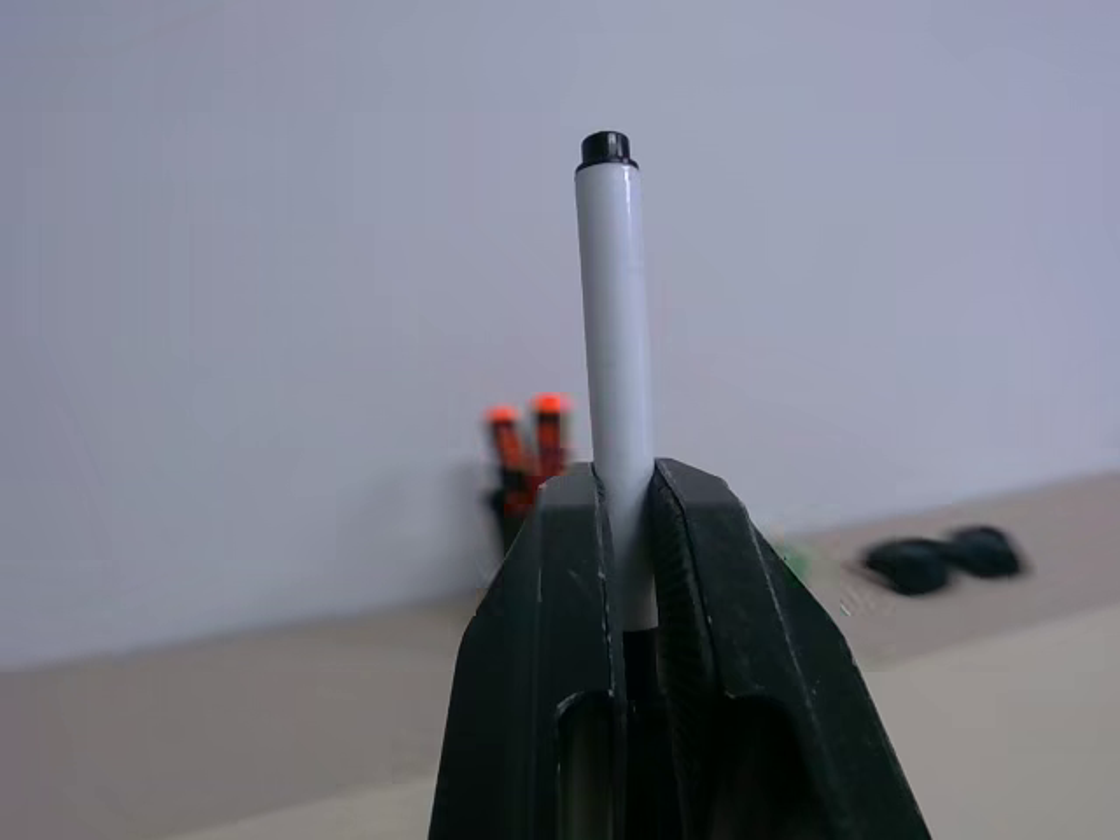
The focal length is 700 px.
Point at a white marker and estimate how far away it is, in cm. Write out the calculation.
Pixel: (608, 182)
Opposite edges: (605, 131), (632, 631)
Size in pixels = sqrt((632 - 605)^2 + (631 - 131)^2) = 501 px
Physical size ≈ 6.7 cm
Depth = focal length * physical size / size in pixels = 700 * 6.7 / 501 = 9.4 cm
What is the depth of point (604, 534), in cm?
7.8
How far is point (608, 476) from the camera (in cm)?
9.2
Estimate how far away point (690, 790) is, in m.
0.064
